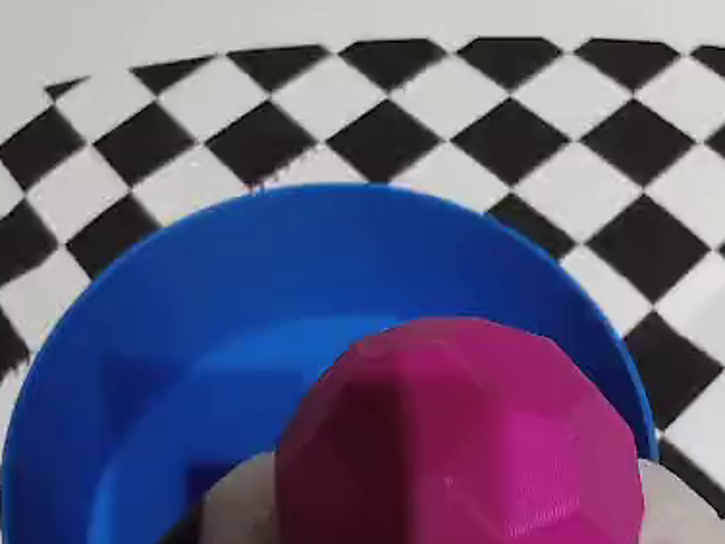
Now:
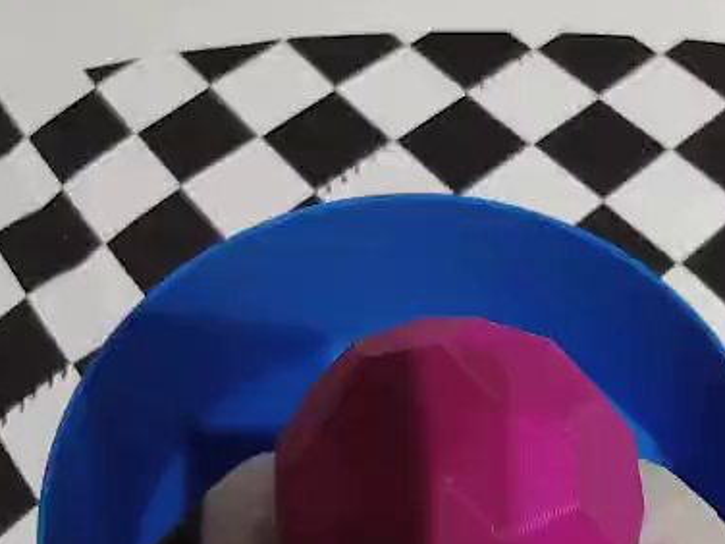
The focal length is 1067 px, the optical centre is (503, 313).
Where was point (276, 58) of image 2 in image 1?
[216, 71]
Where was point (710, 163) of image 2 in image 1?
[613, 151]
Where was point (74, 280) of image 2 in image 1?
[35, 278]
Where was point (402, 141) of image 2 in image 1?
[328, 143]
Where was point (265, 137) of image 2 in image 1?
[205, 144]
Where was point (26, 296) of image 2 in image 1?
out of view
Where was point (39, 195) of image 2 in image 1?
[4, 204]
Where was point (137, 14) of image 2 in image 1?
[90, 35]
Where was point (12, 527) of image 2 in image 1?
out of view
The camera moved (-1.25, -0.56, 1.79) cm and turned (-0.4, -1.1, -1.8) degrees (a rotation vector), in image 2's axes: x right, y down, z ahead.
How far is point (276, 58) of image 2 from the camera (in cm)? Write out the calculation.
In image 1: (216, 71)
Lens distortion: too large to triangulate
Depth ≈ 22.5 cm
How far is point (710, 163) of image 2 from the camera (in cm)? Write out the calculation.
In image 1: (613, 151)
Lens distortion: small
Corrected for the turn = (613, 151) rotated by (0.4, 1.1, 1.8) degrees = (639, 147)
Parallax in x = 639 − 710 = -71 px
Pixels from centre = 639 − 503 = 136 px
Depth = (focal length × move right − pixels from centre × move ahead) ÷ parallax = (1067 × (-1.25) − 136 × 1.79) ÷ (-71) = (-1333.75 − 243.44) ÷ (-71) = -1577.19 ÷ (-71) = 22.2 cm
